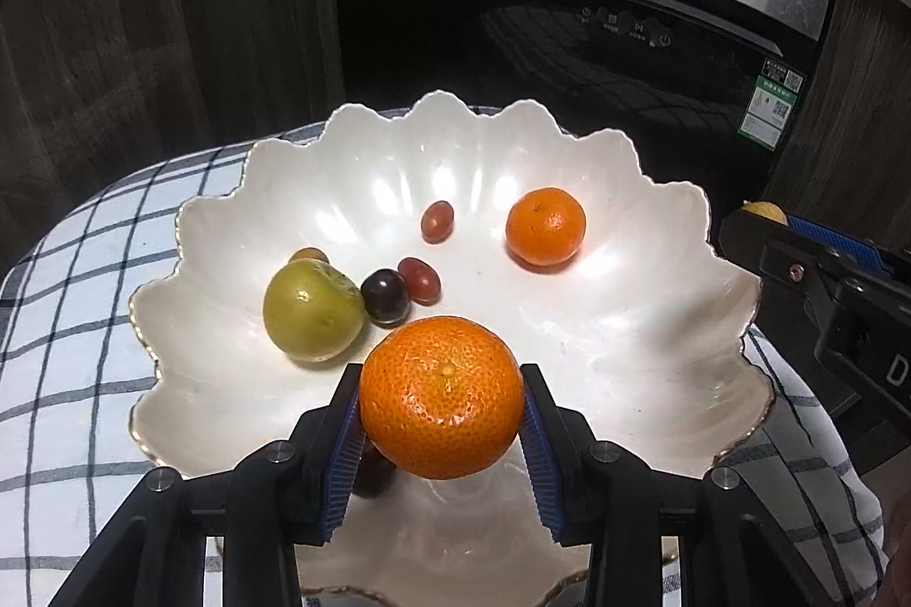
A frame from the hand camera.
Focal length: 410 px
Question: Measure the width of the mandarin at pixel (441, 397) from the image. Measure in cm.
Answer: 4 centimeters.

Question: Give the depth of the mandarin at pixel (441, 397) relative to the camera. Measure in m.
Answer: 0.09 meters.

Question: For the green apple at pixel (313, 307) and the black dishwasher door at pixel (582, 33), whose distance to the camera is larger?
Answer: The black dishwasher door.

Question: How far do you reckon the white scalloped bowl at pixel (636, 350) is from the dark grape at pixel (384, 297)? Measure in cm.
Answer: 13 centimeters.

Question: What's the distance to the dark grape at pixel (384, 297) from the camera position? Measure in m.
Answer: 0.20 meters.

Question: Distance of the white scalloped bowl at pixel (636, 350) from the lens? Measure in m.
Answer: 0.19 meters.

